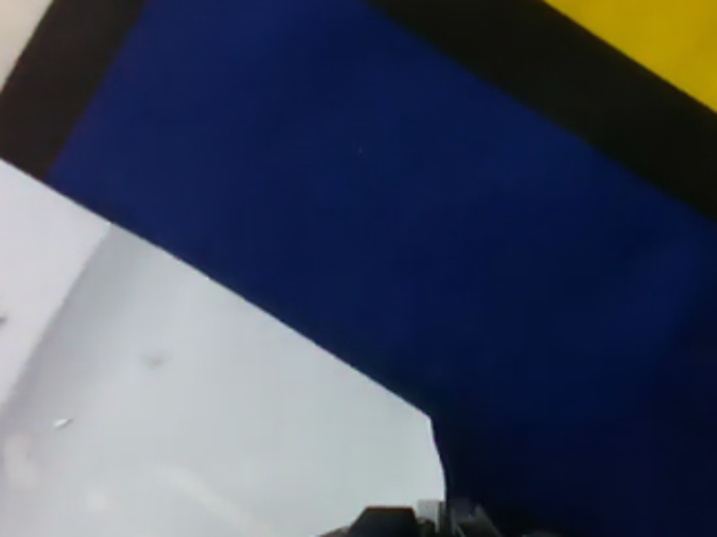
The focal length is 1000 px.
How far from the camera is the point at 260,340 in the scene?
295mm

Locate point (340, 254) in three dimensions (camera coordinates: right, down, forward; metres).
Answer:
(-0.005, -0.004, 0.292)

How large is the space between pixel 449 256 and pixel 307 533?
9.2 centimetres

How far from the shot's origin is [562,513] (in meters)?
0.295

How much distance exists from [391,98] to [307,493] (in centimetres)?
11.8

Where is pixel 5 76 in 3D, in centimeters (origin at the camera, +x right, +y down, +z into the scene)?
(-9.8, -5.4, 29.2)

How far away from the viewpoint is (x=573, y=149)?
0.932 feet

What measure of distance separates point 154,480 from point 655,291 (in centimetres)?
15.6

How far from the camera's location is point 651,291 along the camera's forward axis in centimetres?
28.7

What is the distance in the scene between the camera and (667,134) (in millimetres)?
282

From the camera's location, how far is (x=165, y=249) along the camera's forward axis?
0.294 m

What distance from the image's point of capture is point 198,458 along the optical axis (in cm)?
30.0

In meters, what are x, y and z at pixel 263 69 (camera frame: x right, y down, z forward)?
(-0.027, -0.056, 0.287)

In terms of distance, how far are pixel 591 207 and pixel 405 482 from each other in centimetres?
9.8

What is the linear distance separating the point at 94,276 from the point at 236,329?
43 millimetres

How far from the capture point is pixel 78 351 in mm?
299

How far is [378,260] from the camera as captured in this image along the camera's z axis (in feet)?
0.955

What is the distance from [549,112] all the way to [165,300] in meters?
0.123
